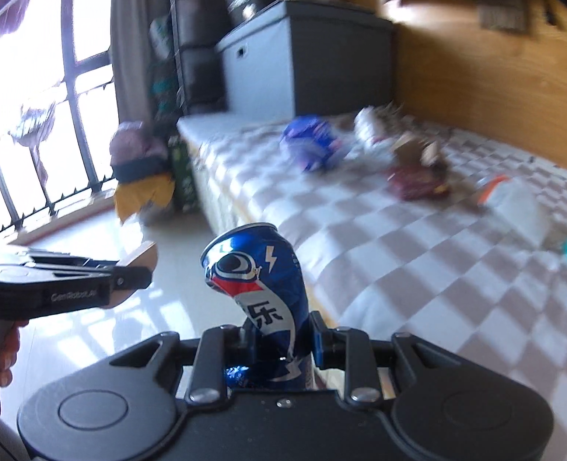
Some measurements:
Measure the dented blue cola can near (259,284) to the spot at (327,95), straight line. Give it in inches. About 26.8 inches
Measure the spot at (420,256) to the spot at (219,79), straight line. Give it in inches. About 51.1 inches
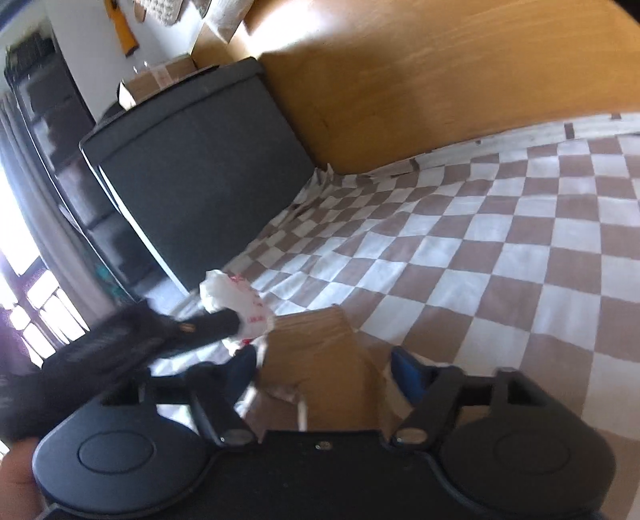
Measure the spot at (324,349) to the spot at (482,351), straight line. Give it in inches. About 3.5 inches
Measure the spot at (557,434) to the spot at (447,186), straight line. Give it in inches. About 13.1 inches
